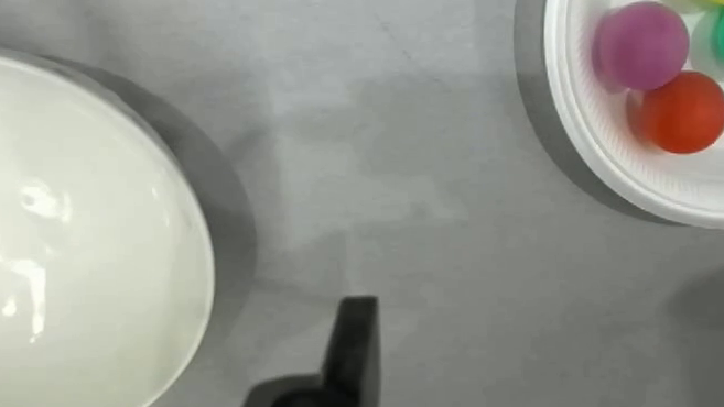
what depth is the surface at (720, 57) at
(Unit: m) 0.381 meters
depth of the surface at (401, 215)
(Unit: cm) 41.2 centimeters
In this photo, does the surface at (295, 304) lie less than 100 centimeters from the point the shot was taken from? Yes
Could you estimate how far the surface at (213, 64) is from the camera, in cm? 37.1 centimeters
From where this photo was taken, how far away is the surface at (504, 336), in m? 0.450 meters
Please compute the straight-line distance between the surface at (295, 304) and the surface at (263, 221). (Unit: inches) 2.0 inches
